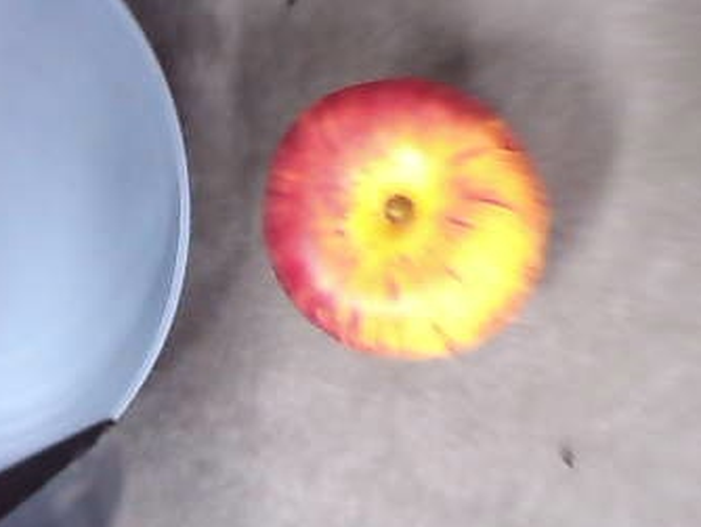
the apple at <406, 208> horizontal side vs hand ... left
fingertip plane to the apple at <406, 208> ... 10.8 centimeters
